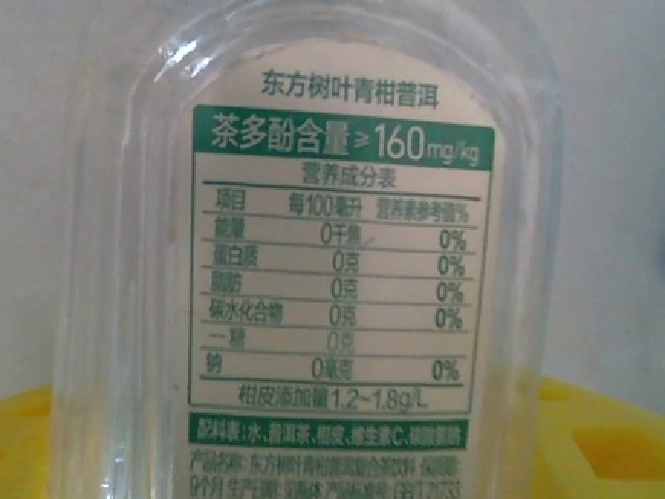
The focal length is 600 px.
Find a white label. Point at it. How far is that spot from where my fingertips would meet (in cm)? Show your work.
Where the fingertips would meet: pixel (280, 402), depth ≈ 9.4 cm
White label: pixel (338, 170), depth ≈ 6.5 cm
Ahead = object depth - fingertip depth = 6.5 - 9.4 = -2.9 cm
Right of the fingertips ≈ 0.6 cm
Down from the fingertips ≈ -3.6 cm
Distance = √(ahead² + right² + down²) = √((-2.9)² + 0.6² + (-3.6)²) = 4.7 cm
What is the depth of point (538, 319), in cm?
12.8
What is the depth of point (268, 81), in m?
0.07
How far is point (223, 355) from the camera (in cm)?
6.3
